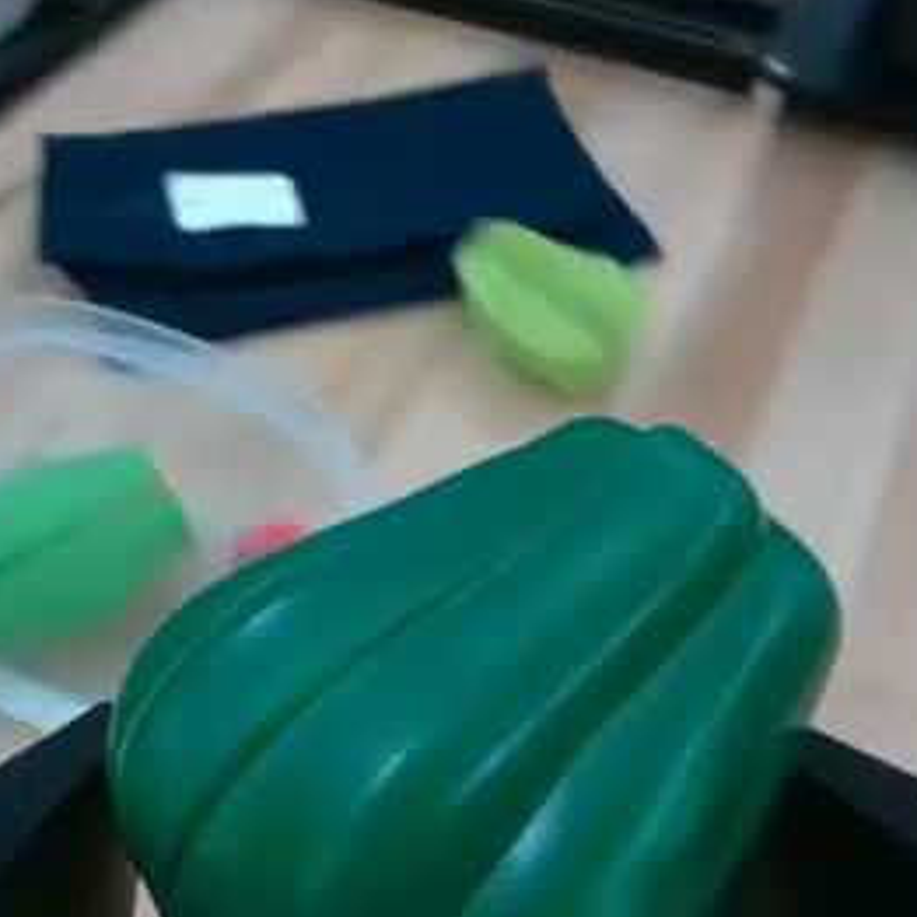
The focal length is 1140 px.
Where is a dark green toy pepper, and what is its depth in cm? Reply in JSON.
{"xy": [470, 782], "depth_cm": 7.3}
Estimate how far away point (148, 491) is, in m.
0.311
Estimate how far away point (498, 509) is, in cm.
8.7
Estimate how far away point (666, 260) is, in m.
0.455
